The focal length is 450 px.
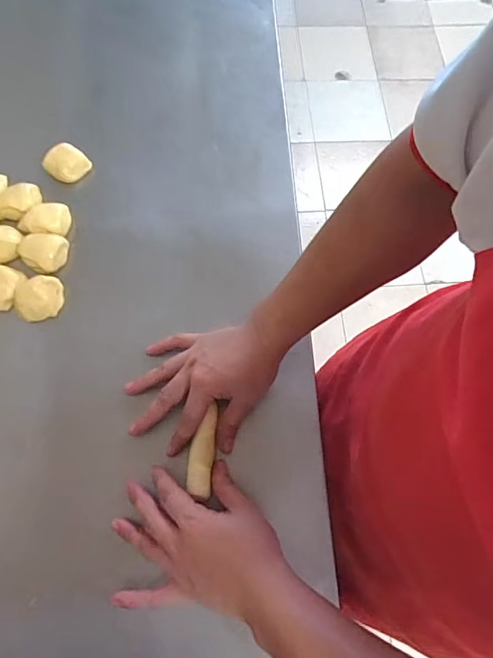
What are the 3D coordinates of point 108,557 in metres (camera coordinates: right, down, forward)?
(-0.136, 0.227, 0.476)

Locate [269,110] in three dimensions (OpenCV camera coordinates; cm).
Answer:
(3.5, -32.4, 63.8)

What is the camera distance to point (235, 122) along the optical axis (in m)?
0.629

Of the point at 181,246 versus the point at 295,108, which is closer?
the point at 181,246

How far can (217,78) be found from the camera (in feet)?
2.123

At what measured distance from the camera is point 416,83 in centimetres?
178.9

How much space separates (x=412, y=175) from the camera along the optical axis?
0.320 meters

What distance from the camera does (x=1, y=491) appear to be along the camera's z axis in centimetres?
50.5

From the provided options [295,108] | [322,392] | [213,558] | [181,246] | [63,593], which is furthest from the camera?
[295,108]

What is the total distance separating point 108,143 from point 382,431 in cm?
50.7

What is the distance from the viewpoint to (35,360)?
538 millimetres

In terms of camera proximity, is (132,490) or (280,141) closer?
(132,490)

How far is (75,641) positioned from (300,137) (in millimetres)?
1669

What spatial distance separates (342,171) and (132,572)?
60.35 inches

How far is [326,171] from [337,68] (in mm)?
661

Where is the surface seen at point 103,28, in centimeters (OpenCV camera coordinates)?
(-22.3, -46.9, 67.6)

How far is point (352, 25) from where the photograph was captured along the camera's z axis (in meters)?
1.944

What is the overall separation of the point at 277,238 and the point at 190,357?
20.2 cm

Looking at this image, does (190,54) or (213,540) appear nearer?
(213,540)

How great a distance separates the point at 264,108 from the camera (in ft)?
2.097

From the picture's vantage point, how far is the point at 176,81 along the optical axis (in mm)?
632

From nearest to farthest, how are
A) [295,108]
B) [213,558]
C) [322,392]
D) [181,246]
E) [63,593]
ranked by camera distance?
[213,558] → [63,593] → [181,246] → [322,392] → [295,108]

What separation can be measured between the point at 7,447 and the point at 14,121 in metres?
0.588
